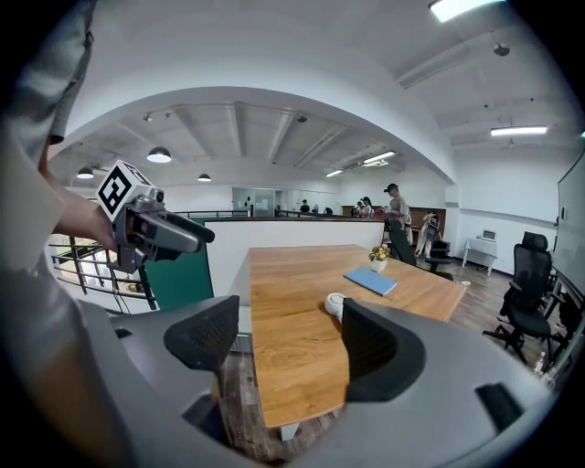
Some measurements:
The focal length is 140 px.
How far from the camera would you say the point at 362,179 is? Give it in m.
~6.134 meters

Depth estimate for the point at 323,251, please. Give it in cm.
~106.7 centimeters

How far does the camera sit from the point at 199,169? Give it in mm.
~5259 millimeters

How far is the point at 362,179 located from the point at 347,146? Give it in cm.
~227.3 centimeters

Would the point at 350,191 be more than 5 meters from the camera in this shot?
yes

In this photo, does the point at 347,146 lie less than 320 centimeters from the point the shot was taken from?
no

